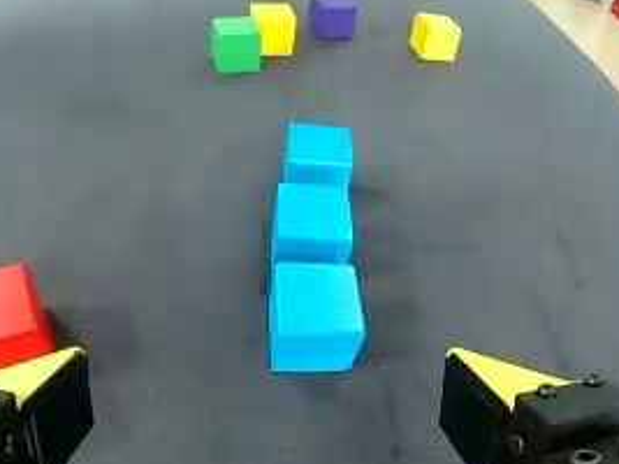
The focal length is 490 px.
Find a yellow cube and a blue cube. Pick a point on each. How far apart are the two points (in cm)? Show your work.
Yellow cube: pixel (272, 15), depth ≈ 34.5 cm
Blue cube: pixel (318, 328), depth ≈ 15.7 cm
Offset in the image plane ≈ 17.3 cm
Depth offset = 34.5 - 15.7 = 18.8 cm
Total distance = √(offset in the image plane² + depth offset²) = √(17.3² + 18.8²) = 25.5 cm
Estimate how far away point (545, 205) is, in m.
0.261
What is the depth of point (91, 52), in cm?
34.3
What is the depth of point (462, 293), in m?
0.209
